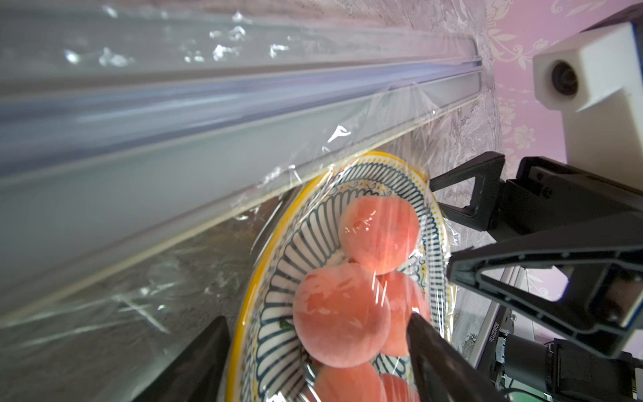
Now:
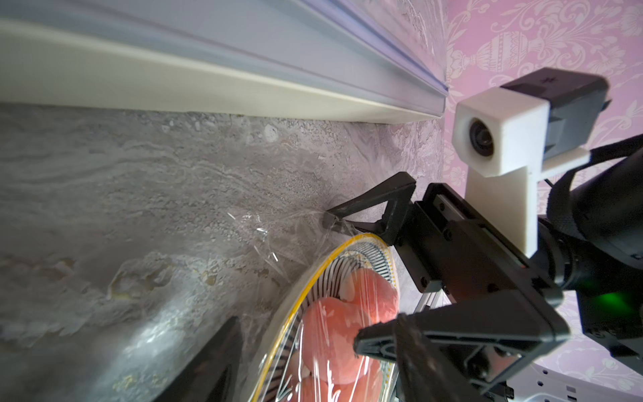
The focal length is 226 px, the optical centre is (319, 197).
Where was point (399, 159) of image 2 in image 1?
[435, 151]
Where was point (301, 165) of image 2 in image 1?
hidden
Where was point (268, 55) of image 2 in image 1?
[176, 213]
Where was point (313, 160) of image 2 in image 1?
hidden
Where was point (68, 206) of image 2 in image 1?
[69, 362]
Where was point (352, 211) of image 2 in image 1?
moved
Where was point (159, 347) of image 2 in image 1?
out of view
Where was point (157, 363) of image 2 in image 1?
out of view
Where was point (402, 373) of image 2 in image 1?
on the gripper
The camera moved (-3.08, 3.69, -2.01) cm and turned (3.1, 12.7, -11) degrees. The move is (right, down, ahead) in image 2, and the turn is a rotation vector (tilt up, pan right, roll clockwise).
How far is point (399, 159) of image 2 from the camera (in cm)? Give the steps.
In image 1: (435, 151)
Lens distortion: small
With the camera's turn undone = (435, 151) rotated by (-3.1, -12.7, 11) degrees = (382, 183)
Shift in y = 183 - 159 = 24 px
Pixels from centre = 183 - 197 = -14 px
Depth = (focal length * move down - pixels from centre * move ahead) / shift = (226 * 3.69 - (-14) * (-2.01)) / 24 = (833.94 - 28.14) / 24 = 805.8 / 24 = 33.6 cm
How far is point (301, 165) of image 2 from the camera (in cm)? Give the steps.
In image 1: hidden, so can't triangulate
Depth by eye: about 16.6 cm
